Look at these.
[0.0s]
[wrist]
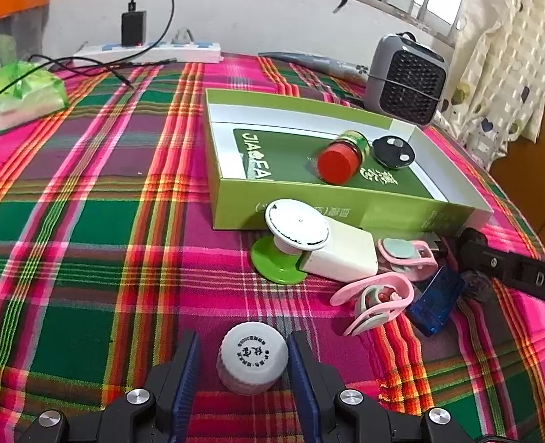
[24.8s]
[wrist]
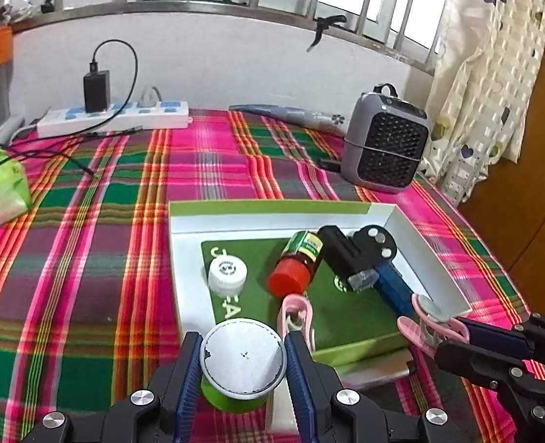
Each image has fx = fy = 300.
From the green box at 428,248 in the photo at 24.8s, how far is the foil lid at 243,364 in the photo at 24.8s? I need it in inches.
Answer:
9.5 in
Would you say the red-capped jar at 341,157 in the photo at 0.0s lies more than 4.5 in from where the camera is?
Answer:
Yes
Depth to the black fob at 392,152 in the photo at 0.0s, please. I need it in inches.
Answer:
11.0 in
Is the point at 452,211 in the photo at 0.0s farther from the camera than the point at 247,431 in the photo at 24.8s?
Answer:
Yes
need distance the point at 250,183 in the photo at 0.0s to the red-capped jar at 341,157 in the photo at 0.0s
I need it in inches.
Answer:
3.6 in
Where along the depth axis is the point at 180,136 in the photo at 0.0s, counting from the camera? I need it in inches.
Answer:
9.5 in
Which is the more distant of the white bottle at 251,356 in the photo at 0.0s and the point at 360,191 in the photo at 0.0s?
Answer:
The point at 360,191 in the photo at 0.0s
